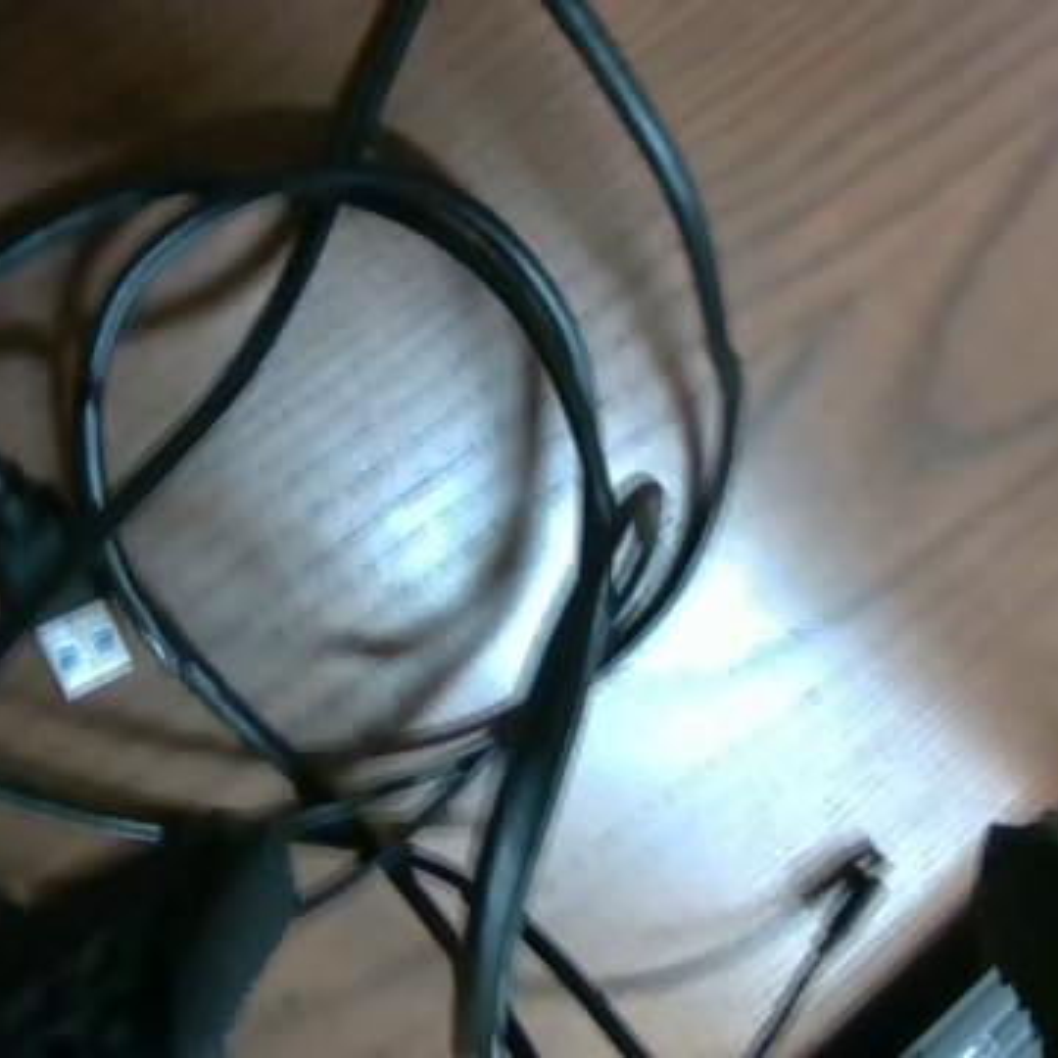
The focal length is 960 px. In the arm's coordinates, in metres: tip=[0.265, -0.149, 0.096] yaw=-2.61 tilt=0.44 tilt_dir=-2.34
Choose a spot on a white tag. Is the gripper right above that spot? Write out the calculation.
White tag: pixel (83, 645)
Going straight down, the gripper lands at: (410, 532)
Error right in the picture ≈ -0.058 m
Error up in the picture ≈ -0.012 m
Picture right, in the arm's axes = (cos(yaw), sin(yaw)) = (cos(-2.61), sin(-2.61)) = (-0.862, -0.507)
Picture up, in the arm's axes = (-sin(yaw), cos(yaw)) = (0.507, -0.862)
Move = error right * picture right + error up * picture up = -0.058 * (-0.862, -0.507) + (-0.012) * (0.507, -0.862) = (0.044, 0.040) m
New position = tip + move = (0.265, -0.149) + (0.044, 0.040) = (0.309, -0.109) m
Length of the move = sqrt(0.044^2 + 0.040^2) = 0.059 m
Lined up (within 0.02 m)? 0.059 >= 0.02, so no
